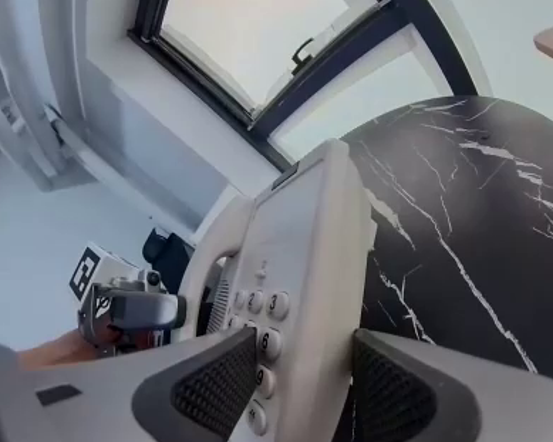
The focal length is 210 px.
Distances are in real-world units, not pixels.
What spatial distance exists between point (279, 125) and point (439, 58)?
0.74 m

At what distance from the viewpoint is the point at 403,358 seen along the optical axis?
0.06 metres

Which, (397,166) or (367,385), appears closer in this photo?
(367,385)

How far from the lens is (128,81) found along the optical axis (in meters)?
0.82

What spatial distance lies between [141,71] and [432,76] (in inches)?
48.81

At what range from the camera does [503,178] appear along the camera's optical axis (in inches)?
5.50

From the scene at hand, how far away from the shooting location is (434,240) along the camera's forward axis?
0.569 ft

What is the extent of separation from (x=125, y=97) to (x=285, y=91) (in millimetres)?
739

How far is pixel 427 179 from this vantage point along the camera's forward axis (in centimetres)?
22.7

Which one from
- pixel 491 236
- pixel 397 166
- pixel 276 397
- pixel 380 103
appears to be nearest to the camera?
pixel 276 397

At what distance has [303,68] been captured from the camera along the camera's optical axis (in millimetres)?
737

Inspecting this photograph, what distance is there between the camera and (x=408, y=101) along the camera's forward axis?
0.66m

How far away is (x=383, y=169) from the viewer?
1.037ft

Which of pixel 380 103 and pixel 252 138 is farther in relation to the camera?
pixel 252 138

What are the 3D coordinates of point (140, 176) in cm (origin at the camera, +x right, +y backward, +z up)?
(-96.8, -141.7, 31.3)

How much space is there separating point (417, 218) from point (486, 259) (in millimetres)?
92

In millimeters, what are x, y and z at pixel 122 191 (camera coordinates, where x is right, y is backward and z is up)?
(-1024, -1306, 202)

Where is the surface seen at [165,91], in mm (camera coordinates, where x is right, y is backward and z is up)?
(-543, -913, 615)

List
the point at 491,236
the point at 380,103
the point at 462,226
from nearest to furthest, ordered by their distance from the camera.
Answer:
the point at 491,236 → the point at 462,226 → the point at 380,103

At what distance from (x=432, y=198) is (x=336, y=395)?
0.22 metres

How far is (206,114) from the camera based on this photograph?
101.3cm

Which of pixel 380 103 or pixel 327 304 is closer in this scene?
pixel 327 304

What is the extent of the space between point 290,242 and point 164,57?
4.185ft
